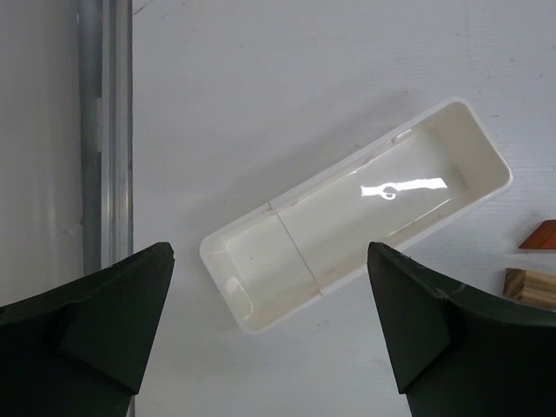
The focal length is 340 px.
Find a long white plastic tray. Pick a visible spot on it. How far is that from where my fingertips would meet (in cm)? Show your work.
Where the fingertips would meet: at (267, 250), depth ≈ 14.9 cm
Long white plastic tray: at (435, 168), depth ≈ 35.7 cm
Forward = object depth - fingertip depth = 35.7 - 14.9 = 20.8 cm
Right of the fingertips ≈ 17.0 cm
Down from the fingertips ≈ -6.3 cm
Distance = √(forward² + right² + down²) = √(20.8² + 17.0² + (-6.3)²) = 27.6 cm
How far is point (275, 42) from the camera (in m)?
0.380
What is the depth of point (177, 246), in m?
0.369
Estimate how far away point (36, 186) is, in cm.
36.4
